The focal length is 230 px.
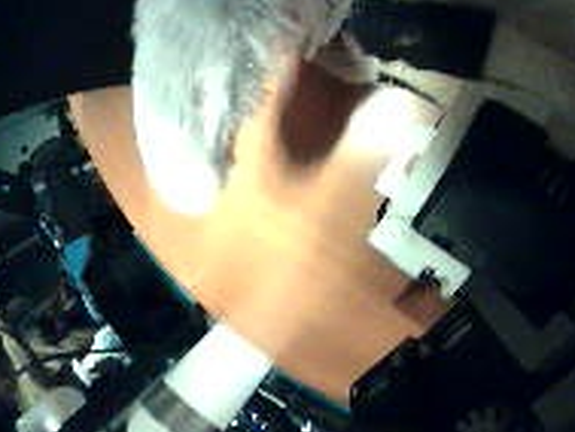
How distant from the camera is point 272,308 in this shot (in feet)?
0.546

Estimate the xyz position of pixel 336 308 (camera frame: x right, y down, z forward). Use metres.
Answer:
(0.026, 0.055, 0.127)

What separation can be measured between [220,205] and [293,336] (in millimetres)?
111

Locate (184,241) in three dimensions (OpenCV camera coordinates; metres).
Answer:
(-0.093, 0.024, 0.202)

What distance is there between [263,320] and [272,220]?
10.5 centimetres

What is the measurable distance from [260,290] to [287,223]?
0.070 metres

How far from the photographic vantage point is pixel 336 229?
10.1cm

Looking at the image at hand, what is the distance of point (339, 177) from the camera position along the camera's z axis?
0.090 meters

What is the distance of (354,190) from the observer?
88mm

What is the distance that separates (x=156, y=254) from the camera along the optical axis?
0.274 metres

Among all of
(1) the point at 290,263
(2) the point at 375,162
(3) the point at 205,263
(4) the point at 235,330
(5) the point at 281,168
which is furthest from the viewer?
(4) the point at 235,330

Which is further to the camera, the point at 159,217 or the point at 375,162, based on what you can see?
the point at 159,217

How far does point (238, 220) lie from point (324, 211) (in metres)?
0.061

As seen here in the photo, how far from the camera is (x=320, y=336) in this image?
150 mm

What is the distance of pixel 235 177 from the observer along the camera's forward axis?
0.126 m

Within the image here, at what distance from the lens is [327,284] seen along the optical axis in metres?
0.121

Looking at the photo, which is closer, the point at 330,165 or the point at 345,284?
the point at 330,165

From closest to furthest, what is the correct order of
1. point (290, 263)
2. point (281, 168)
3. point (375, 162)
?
point (375, 162) < point (281, 168) < point (290, 263)

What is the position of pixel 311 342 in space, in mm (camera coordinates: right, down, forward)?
(14, 95, 161)

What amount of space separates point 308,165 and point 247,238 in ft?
0.222

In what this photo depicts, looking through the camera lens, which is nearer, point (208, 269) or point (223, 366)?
point (208, 269)

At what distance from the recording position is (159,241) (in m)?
0.246

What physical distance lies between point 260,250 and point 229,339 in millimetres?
204
